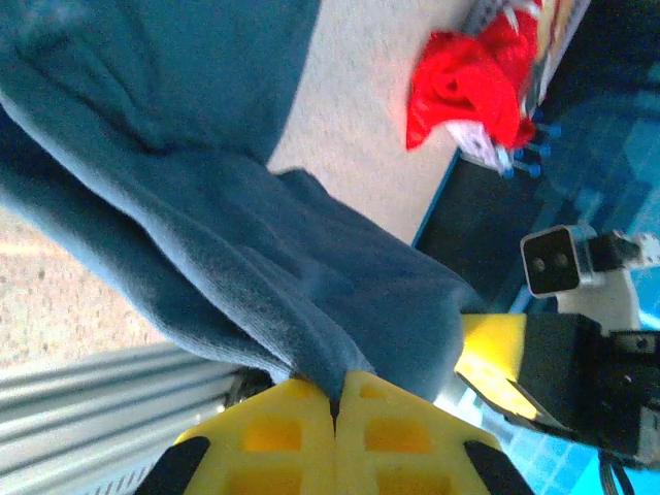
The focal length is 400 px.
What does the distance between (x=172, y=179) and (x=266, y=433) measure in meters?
0.18

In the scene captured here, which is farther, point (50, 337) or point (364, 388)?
point (50, 337)

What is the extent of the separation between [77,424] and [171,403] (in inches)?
3.67

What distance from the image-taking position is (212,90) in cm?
25.3

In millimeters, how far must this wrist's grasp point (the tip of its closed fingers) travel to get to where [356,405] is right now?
21

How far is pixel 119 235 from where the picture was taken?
0.16 metres

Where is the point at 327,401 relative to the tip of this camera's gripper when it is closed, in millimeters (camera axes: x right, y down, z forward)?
(-2, -5, -18)

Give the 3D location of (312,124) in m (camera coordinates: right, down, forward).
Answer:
(-0.016, -0.114, 0.372)

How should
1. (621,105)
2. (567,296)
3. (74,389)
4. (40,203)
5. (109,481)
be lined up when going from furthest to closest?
1. (621,105)
2. (109,481)
3. (74,389)
4. (567,296)
5. (40,203)

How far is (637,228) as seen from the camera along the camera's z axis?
0.62 m

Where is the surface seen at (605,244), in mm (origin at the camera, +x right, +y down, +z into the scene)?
(165, -1, 237)

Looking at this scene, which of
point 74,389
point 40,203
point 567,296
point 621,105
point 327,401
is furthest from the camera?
point 621,105

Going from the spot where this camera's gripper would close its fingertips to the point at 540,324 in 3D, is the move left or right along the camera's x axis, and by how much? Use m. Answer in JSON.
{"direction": "right", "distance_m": 0.108}

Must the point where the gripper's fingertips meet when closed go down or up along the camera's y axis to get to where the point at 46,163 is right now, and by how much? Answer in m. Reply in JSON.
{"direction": "up", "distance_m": 0.073}

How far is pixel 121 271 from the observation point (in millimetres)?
150

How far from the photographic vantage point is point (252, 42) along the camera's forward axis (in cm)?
26.2

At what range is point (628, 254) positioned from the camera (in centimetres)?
23.6

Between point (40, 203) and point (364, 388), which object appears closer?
point (364, 388)

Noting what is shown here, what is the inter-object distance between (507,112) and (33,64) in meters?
0.48

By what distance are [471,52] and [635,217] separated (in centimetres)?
40.4

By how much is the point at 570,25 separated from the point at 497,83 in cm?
33.7

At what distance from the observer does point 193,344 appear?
0.424 ft

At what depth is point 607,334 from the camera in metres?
0.23

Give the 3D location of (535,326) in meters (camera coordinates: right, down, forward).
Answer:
(0.106, 0.041, 0.205)

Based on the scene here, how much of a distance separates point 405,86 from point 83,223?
1.337 feet

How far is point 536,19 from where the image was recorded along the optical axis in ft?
1.54

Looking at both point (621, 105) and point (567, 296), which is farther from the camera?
point (621, 105)
